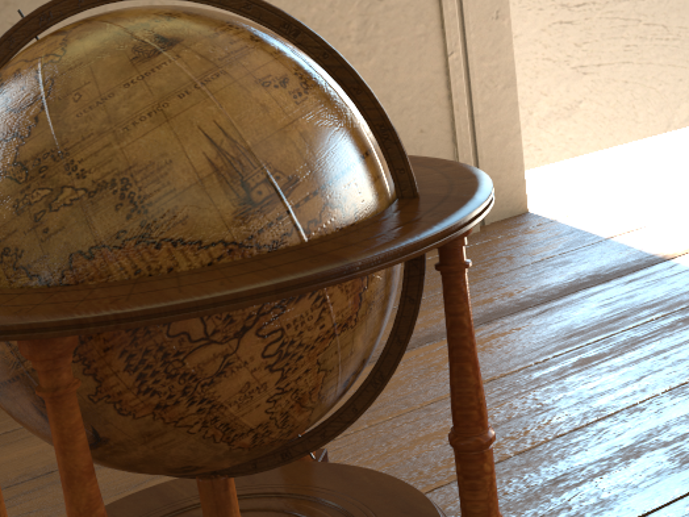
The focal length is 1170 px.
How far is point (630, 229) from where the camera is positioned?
567 cm

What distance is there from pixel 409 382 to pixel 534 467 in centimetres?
87

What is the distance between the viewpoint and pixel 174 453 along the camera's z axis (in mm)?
2064

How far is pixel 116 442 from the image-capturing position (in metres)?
2.04

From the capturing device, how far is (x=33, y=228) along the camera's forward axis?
189 cm

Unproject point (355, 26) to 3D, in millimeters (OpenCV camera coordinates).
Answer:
(52, -1073, 5494)

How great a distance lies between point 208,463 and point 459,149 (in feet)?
13.0

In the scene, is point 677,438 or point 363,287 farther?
point 677,438

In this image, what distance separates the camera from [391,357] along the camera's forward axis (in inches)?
89.3

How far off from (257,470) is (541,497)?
0.98 meters

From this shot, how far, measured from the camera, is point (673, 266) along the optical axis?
4970mm

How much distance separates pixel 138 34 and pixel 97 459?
767mm

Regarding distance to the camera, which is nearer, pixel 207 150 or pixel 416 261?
pixel 207 150

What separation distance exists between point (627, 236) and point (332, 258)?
3.99m

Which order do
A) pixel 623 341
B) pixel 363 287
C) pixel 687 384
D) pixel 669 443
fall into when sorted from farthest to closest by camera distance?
pixel 623 341, pixel 687 384, pixel 669 443, pixel 363 287

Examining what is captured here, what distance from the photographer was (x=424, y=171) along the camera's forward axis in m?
2.42

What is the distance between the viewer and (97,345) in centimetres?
190

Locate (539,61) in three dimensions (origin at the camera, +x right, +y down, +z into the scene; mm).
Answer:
(1228, -1236, 7415)

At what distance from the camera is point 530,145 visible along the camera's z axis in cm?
747

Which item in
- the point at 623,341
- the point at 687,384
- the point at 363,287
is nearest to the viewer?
the point at 363,287

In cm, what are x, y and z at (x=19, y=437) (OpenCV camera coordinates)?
(-113, 62, 403)

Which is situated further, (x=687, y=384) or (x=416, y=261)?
(x=687, y=384)

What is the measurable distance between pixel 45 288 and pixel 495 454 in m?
1.83
